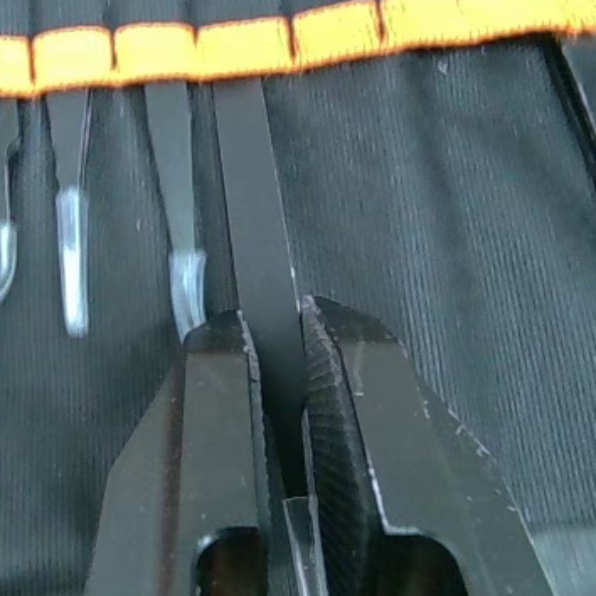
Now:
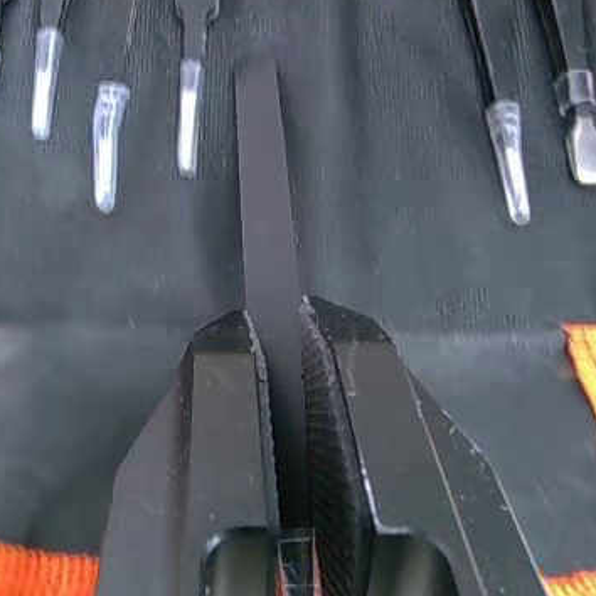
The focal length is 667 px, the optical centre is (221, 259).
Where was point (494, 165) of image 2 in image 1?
out of view
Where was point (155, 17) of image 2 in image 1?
[198, 159]
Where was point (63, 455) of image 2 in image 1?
out of view
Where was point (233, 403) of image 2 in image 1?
on the gripper
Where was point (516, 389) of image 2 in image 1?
out of view
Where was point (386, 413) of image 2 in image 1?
on the gripper
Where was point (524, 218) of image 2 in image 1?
out of view
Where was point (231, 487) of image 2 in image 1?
on the gripper
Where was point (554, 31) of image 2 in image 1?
out of view
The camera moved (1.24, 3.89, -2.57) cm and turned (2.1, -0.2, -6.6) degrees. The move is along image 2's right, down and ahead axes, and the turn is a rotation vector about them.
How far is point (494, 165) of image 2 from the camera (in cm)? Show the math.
Same point in image 1: out of view, so can't triangulate
Depth by eye ≈ 13.9 cm
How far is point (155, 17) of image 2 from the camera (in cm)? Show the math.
Same point in image 1: (198, 159)
Lens distortion: small
Without the rotation = (198, 159) rotated by (-2.1, 0.2, 6.6) degrees = (211, 182)
Disparity in y = 182 - 17 = 165 px
Pixels from centre = 182 - 259 = -77 px
Depth = (focal length × move down - pixels from centre × move ahead) / disparity = (667 × 3.89 - (-77) × (-2.57)) / 165 = (2594.63 - 197.89) / 165 = 2396.74 / 165 = 14.5 cm
